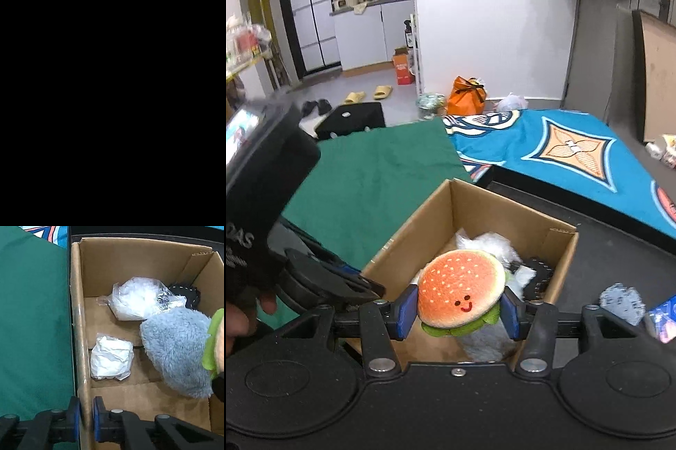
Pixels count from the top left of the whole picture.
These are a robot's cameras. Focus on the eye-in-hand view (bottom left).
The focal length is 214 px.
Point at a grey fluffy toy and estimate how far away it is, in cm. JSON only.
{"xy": [175, 351], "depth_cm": 16.6}
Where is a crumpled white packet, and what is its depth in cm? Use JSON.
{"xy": [111, 358], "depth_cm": 20.0}
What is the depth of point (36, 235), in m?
0.302
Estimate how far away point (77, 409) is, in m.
0.119
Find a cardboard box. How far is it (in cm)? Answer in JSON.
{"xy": [80, 320], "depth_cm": 14.4}
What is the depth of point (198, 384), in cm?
17.5
